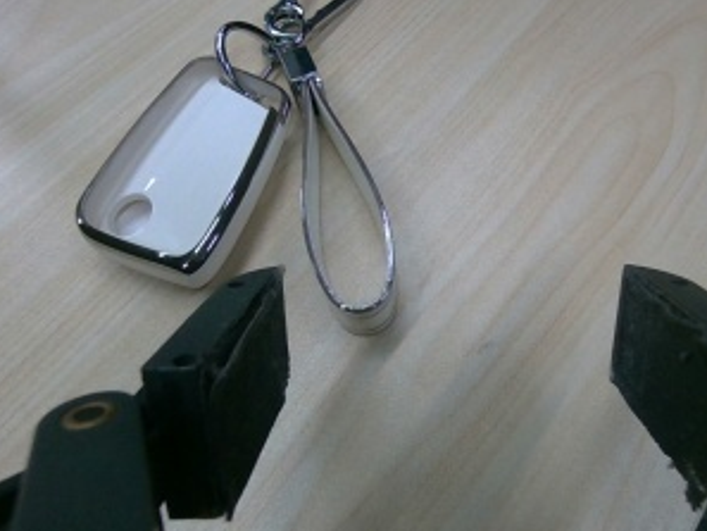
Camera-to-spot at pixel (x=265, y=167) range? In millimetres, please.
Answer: 147 mm.
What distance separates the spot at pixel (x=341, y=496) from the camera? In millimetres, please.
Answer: 117 mm.
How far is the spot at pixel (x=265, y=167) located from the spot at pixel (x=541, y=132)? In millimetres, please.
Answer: 82 mm.
